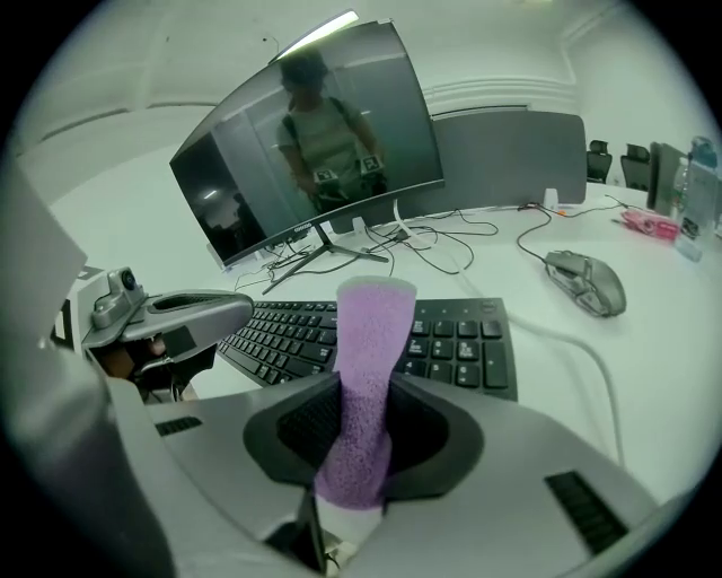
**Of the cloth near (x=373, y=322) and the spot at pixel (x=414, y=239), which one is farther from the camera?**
spot at pixel (x=414, y=239)

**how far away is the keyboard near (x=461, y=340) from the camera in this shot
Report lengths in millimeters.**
116

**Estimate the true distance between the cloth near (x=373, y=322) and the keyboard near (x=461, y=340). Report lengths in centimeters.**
7.3

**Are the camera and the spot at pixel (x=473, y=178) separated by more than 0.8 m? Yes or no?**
no

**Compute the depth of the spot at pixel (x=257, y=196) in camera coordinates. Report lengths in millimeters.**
317

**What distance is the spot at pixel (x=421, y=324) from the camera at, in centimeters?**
14.1

